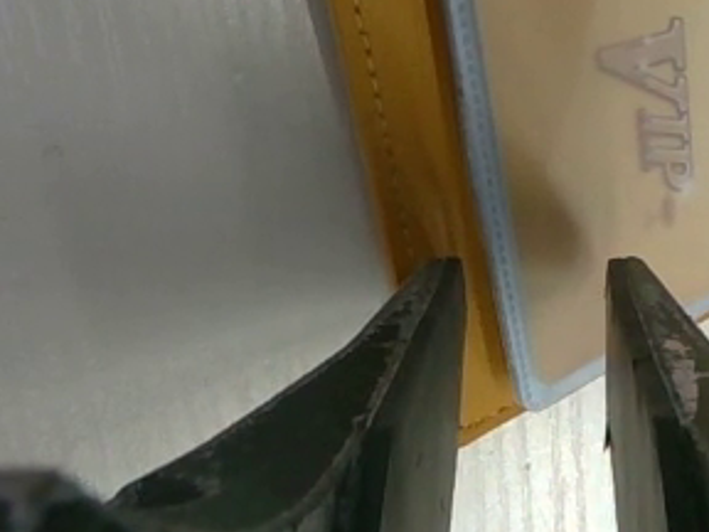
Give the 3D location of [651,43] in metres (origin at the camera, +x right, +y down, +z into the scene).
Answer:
(0.041, -0.031, 0.141)

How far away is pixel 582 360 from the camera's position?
0.530 ft

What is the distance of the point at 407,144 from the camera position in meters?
0.136

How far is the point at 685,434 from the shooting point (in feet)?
0.274

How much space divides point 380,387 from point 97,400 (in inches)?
2.04

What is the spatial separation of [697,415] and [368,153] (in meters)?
0.062

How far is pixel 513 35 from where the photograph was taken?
132mm

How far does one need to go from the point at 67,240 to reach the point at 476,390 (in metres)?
0.063

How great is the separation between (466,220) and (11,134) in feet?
0.187

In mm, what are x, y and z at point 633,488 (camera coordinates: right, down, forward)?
(28, 22, 105)

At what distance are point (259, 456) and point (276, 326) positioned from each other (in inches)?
2.36

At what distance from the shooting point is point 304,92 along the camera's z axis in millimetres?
132

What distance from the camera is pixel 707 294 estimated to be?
0.550ft

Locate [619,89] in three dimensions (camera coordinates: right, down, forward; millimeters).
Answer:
(37, -24, 142)

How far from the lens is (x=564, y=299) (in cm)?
15.5

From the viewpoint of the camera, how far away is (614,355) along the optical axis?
0.414 ft

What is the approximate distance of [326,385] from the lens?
0.331ft
